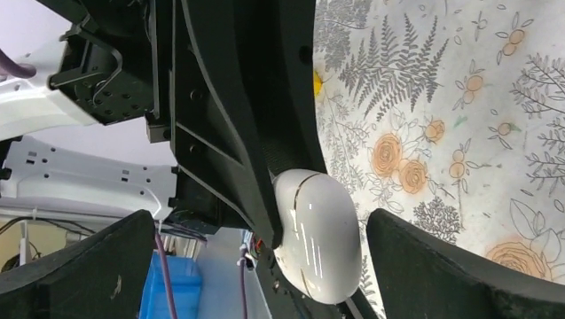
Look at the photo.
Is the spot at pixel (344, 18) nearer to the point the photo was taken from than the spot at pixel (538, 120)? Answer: no
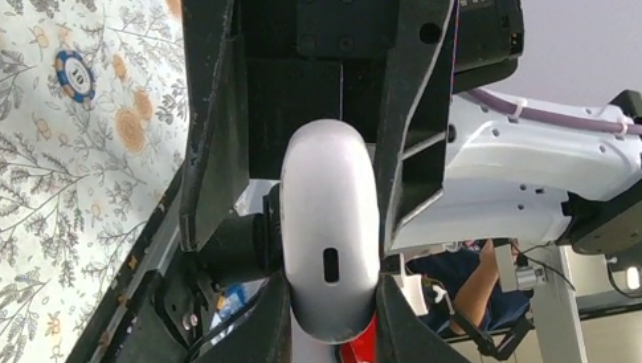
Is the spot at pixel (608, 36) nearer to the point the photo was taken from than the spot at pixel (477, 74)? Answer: no
